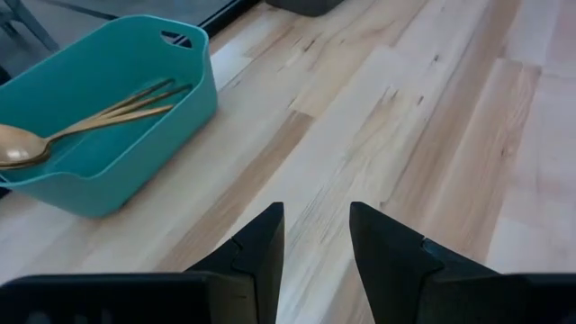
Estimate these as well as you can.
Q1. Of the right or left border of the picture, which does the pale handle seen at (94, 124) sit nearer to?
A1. left

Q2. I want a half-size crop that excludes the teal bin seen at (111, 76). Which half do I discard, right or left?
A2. left

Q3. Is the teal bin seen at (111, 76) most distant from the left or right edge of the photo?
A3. right

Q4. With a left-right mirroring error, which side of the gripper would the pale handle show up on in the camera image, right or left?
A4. right

